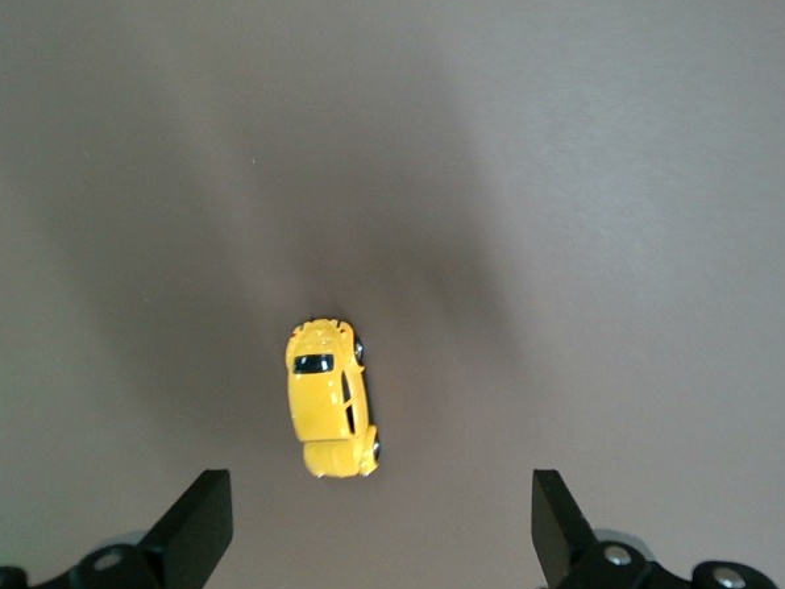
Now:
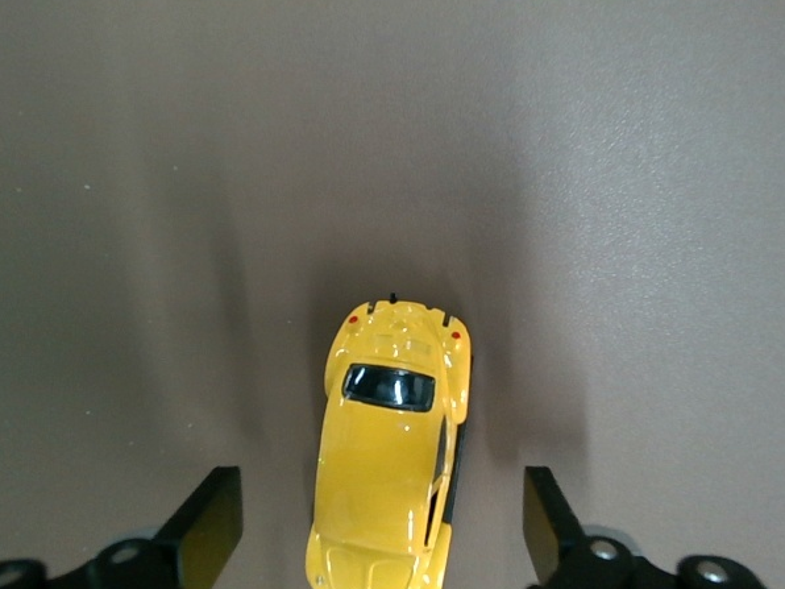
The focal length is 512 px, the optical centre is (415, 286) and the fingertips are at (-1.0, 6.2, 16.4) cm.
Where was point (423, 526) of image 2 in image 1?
[346, 423]
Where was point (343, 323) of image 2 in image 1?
[290, 337]
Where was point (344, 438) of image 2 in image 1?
[302, 396]
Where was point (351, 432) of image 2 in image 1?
[302, 390]
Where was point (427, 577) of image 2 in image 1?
[364, 454]
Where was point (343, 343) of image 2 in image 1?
[290, 347]
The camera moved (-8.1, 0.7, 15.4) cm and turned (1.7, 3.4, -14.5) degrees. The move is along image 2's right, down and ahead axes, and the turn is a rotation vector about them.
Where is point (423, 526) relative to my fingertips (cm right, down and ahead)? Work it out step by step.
Same point in image 1: (346, 423)
Lens distortion: small
Without the rotation = (346, 423) rotated by (-1.7, -3.4, 14.5) degrees = (280, 415)
Shift in x = 280 − 423 = -143 px
Pixels from centre = 280 − 415 = -135 px
Depth = (focal length × move right − pixels from centre × move ahead) ÷ shift = (512 × (-8.1) − (-135) × 15.4) ÷ (-143) = (-4147.2 − (-2079)) ÷ (-143) = -2068.2 ÷ (-143) = 14.5 cm
Right of the camera = (x − centre x) × depth ÷ focal length = (423 − 415) × 14.5 ÷ 512 = 0.2 cm
Down from the camera = (y − centre y) × depth ÷ focal length = (526 − 286) × 14.5 ÷ 512 = 6.8 cm
From the fingertips = (right, down, depth) − fingertips = (0.2, 6.8, 14.5) − (-1.0, 6.2, 16.4) = (1.2, 0.6, -1.9) cm
Between the fingers? yes
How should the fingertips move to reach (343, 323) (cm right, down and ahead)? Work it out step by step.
Same point in image 1: (290, 337)
Lens distortion: small
Without the rotation = (290, 337) rotated by (-1.7, -3.4, 14.5) degrees = (246, 316)
Shift in x = 246 − 343 = -97 px
Pixels from centre = 246 − 415 = -169 px
Depth = (focal length × move right − pixels from centre × move ahead) ÷ shift = (512 × (-8.1) − (-169) × 15.4) ÷ (-97) = (-4147.2 − (-2602.6)) ÷ (-97) = -1544.6 ÷ (-97) = 15.9 cm
Right of the camera = (x − centre x) × depth ÷ focal length = (343 − 415) × 15.9 ÷ 512 = -2.2 cm
Down from the camera = (y − centre y) × depth ÷ focal length = (323 − 286) × 15.9 ÷ 512 = 1.1 cm
From the fingertips = (right, down, depth) − fingertips = (-2.2, 1.1, 15.9) − (-1.0, 6.2, 16.4) = (-1.2, -5.1, -0.5) cm
Between the fingers? no
